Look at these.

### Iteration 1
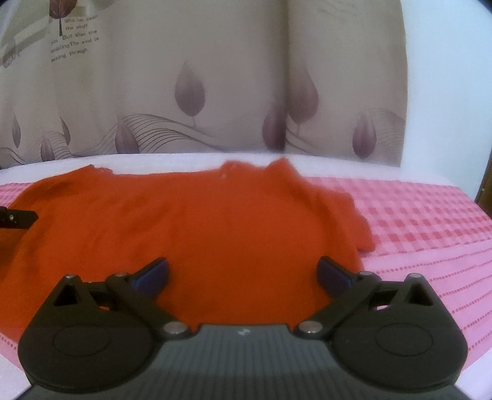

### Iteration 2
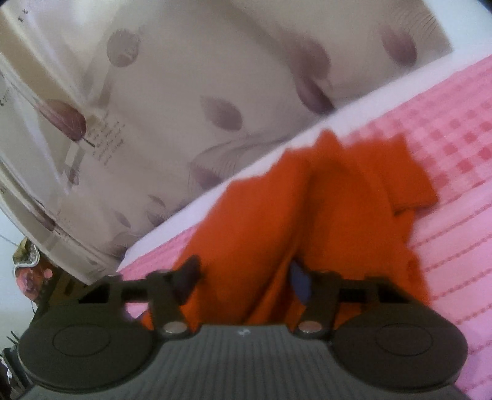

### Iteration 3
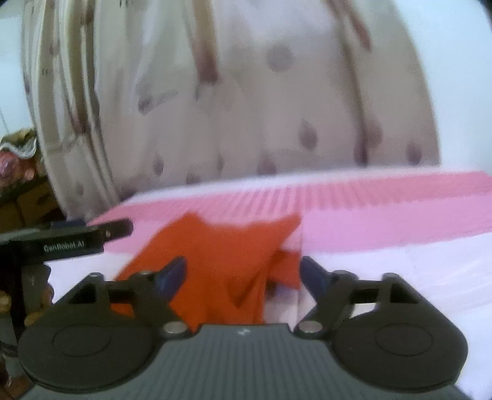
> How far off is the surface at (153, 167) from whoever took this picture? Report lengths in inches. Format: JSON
{"answer_in": 29.8}
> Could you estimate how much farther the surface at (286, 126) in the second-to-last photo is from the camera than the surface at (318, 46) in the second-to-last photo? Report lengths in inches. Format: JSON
{"answer_in": 5.1}
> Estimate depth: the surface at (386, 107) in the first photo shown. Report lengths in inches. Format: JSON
{"answer_in": 12.9}
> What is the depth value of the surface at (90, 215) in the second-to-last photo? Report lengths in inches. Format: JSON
{"answer_in": 25.4}
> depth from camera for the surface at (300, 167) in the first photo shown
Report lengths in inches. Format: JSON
{"answer_in": 13.1}
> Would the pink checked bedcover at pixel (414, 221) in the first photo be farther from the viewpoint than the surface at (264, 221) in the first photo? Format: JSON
{"answer": true}
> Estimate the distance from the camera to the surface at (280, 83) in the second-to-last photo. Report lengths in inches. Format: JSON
{"answer_in": 12.3}
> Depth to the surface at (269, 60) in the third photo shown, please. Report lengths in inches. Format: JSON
{"answer_in": 20.3}
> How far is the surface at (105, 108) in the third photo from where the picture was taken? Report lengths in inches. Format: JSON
{"answer_in": 25.1}
